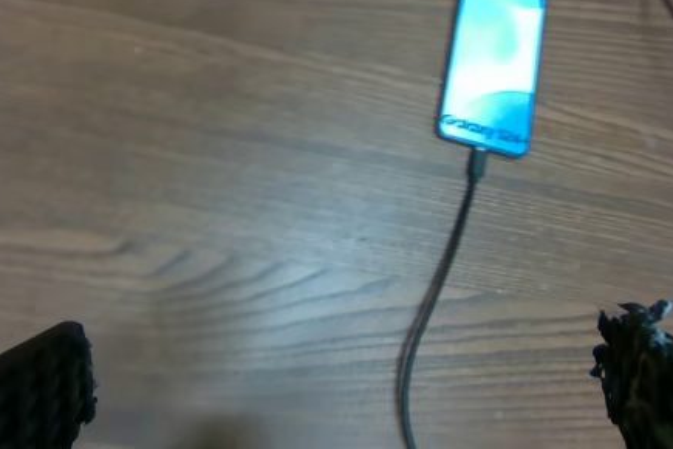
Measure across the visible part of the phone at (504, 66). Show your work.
Real span: about 7.4 cm
Opposite edges: (451, 57), (536, 72)
Apparent span = sqrt((536 - 451)^2 + (72 - 57)^2) = 86 px
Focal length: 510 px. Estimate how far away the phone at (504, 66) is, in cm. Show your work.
Depth = focal length * real span / apparent span = 510 * 7.4 / 86 = 43.9 cm
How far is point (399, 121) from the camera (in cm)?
39.1
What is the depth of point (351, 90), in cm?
39.1
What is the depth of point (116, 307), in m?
0.322
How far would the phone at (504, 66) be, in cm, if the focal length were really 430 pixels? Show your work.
Depth = focal length * real span / apparent span = 430 * 7.4 / 86 = 37.0 cm
